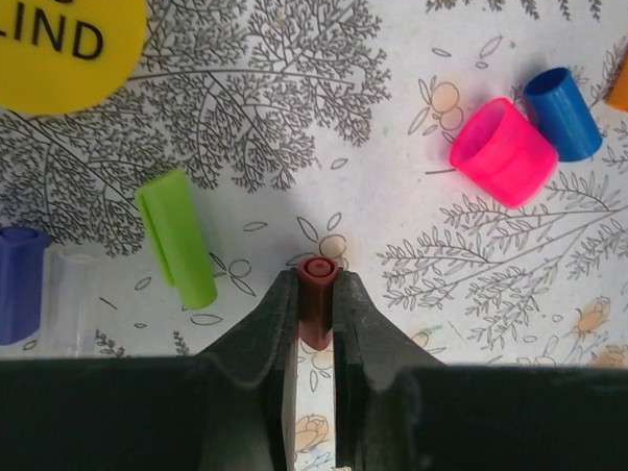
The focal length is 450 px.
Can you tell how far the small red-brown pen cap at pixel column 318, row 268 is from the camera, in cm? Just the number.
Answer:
13.8
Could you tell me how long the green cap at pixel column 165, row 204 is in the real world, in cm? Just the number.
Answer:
4.1
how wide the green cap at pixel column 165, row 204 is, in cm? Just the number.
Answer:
1.4
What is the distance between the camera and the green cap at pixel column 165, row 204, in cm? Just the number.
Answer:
12.1
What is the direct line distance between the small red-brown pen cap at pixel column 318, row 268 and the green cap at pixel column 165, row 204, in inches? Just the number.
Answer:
1.9
